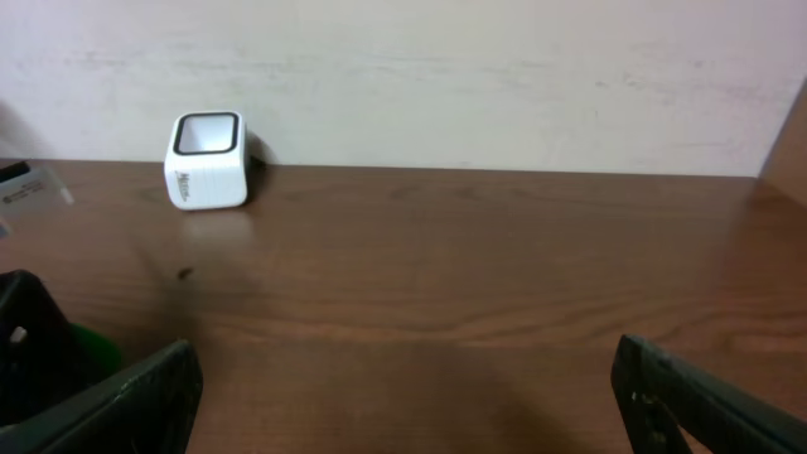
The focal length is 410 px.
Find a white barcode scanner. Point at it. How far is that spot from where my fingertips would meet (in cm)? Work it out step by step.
Where the fingertips would meet: at (398, 375), depth ≈ 9.5 cm
White barcode scanner: at (206, 158), depth ≈ 46.7 cm
Ahead = object depth - fingertip depth = 46.7 - 9.5 = 37.2 cm
Right of the fingertips ≈ -22.2 cm
Down from the fingertips ≈ -11.2 cm
Straight-line distance = sqrt(ahead^2 + right^2 + down^2) = sqrt(37.2^2 + (-22.2)^2 + (-11.2)^2) = 44.7 cm
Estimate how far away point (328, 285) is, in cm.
37.4
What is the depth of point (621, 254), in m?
0.43
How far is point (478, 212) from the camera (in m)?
0.50
